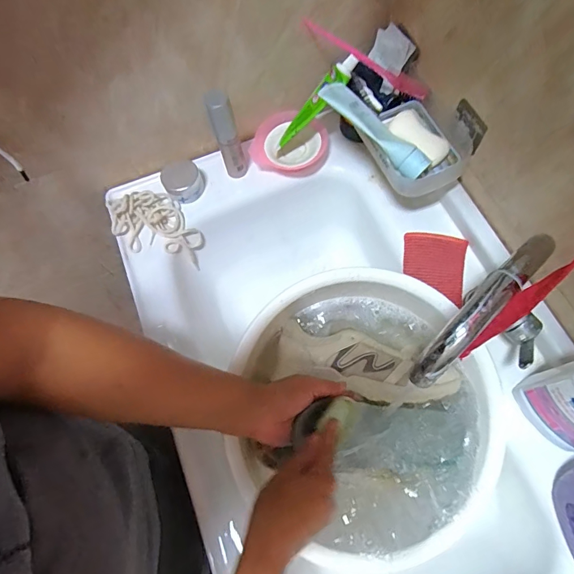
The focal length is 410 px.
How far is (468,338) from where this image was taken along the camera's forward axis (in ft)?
1.057

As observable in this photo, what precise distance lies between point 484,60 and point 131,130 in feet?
1.541

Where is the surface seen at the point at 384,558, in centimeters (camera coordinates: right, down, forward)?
(11.3, 31.4, 48.6)

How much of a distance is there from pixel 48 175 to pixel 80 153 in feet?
0.189

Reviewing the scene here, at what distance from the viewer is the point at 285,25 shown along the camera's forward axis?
53.7cm

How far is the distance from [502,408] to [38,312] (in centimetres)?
53.5

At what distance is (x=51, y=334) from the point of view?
12.98 inches

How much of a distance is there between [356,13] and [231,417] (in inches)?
21.84

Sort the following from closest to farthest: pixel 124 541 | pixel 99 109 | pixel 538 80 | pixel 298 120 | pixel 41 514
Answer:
pixel 41 514 < pixel 124 541 < pixel 538 80 < pixel 99 109 < pixel 298 120

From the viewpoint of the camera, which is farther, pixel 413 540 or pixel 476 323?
pixel 413 540

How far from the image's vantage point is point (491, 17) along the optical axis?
42.2 cm

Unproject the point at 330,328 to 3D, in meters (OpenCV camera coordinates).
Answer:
(0.061, 0.057, 0.576)

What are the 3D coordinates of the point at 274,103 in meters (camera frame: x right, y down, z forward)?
(-0.019, -0.285, 0.634)

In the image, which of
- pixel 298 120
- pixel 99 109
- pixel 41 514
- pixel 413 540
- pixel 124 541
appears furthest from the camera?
pixel 298 120

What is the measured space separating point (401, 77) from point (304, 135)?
17.0cm

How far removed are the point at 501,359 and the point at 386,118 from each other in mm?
367

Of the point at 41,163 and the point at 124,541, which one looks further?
the point at 41,163

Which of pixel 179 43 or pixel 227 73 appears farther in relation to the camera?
pixel 227 73

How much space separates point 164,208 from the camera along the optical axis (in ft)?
2.106

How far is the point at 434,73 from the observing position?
54.1 cm

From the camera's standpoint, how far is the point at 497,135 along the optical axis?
487mm

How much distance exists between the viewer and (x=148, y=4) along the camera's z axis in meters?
0.453

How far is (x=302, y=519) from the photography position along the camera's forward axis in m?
0.387
